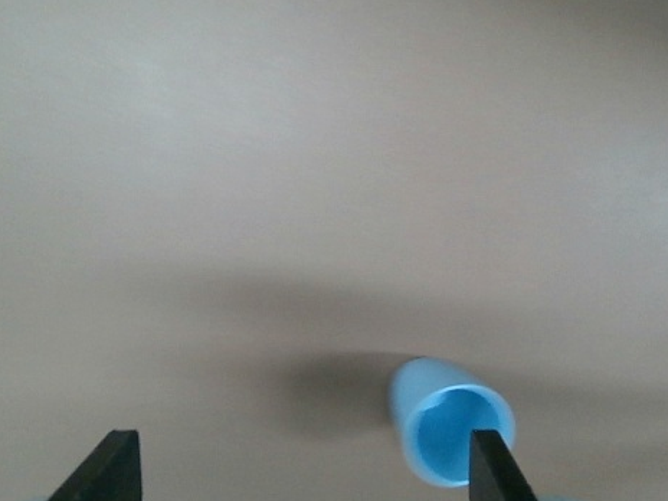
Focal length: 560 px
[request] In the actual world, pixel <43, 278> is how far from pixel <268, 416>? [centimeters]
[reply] 22.5 centimeters
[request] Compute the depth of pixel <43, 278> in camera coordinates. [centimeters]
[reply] 46.5 centimeters
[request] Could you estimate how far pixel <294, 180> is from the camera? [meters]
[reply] 0.478 meters
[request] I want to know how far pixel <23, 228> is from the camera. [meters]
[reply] 0.457 meters
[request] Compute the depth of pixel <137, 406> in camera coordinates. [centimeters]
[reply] 49.0 centimeters
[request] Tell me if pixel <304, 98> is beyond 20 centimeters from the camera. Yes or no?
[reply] Yes
